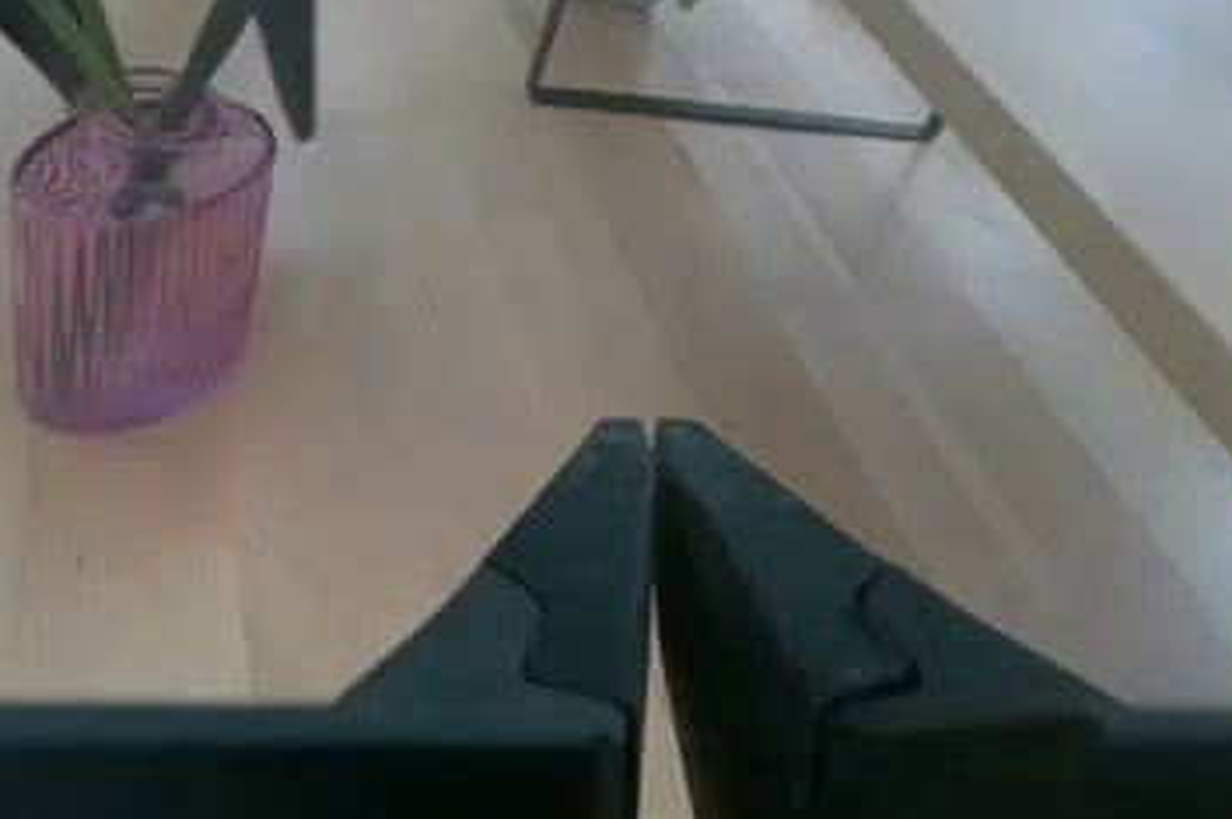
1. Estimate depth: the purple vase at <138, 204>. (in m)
About 0.27 meters
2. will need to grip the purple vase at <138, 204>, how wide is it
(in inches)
About 2 inches
